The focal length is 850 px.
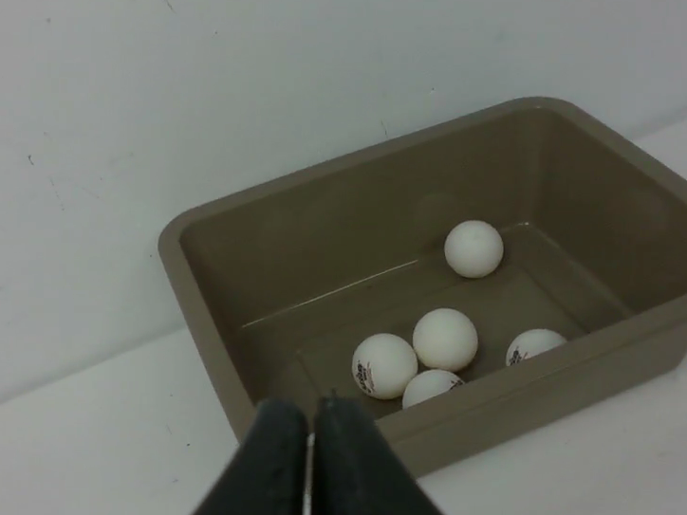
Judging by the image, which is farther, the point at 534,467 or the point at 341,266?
the point at 341,266

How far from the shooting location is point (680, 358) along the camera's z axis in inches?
20.81

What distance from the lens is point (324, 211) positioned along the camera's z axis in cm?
57.4

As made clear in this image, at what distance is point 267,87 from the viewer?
20.73 inches

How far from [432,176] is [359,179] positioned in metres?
0.058

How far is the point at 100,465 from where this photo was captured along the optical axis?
0.526 m

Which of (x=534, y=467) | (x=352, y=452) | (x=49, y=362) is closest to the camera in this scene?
(x=352, y=452)

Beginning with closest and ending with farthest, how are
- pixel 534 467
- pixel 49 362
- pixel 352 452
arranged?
pixel 352 452 → pixel 534 467 → pixel 49 362

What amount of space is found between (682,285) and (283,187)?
0.248 m

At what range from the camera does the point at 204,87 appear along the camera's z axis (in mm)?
505

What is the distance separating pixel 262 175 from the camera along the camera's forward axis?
567mm

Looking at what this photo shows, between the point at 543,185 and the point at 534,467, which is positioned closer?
the point at 534,467

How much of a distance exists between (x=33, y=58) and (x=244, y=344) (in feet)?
0.785

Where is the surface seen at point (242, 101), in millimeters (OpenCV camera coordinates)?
(-62, -96, 523)

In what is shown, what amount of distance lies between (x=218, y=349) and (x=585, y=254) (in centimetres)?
27.7

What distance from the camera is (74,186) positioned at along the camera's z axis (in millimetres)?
500

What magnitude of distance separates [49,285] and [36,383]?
0.083 meters

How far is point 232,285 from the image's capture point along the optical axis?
57.2 cm

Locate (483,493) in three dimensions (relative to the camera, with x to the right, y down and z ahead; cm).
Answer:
(7.8, 13.3, 49.0)

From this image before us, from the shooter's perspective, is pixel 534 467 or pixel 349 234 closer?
pixel 534 467

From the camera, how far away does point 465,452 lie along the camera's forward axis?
494mm

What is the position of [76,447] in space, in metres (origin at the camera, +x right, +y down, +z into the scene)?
(-0.170, 0.121, 0.538)

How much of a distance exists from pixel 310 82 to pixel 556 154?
0.188 meters
